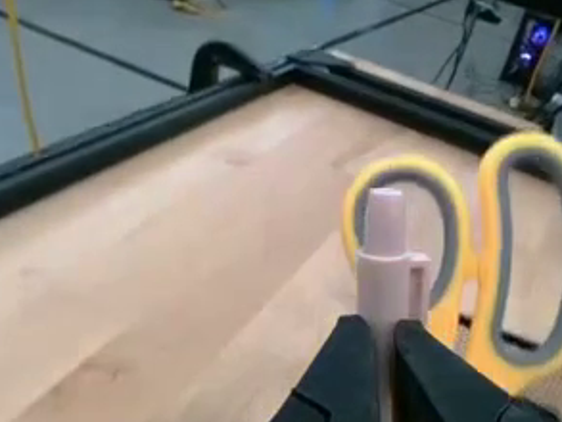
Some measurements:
- Find which of point <70, 384> and the pale pen at <386, 265> lies farther from the camera.
- Point <70, 384>.
- Find which of point <376, 87> and point <501, 311> lies farther from the camera.
- Point <376, 87>.
- Find which of point <221, 328> and point <110, 219> lies farther from the camera.
- Point <110, 219>.
- Give the 3D distance separating the pale pen at <386, 265> and point <110, 219>. I need it in cm.
- 31.5 centimeters.
- From this vantage point, how far off is point <265, 332>, in cm?
- 33.4 centimeters.
- Q: distance between point <70, 384> and point <221, 328>, in cm?
- 8.1 centimeters.
- How far do you reckon point <501, 311> is from point <376, 87>, in cm?
- 55.8 centimeters.
- i need the depth for point <163, 290>
I need it in cm.
- 34.8 centimeters.
